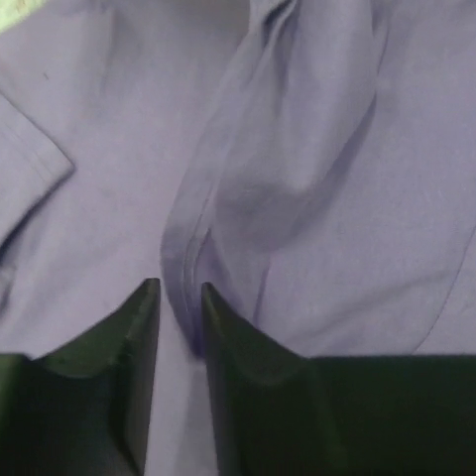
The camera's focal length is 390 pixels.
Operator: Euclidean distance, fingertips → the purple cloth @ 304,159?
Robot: 3.0 in.
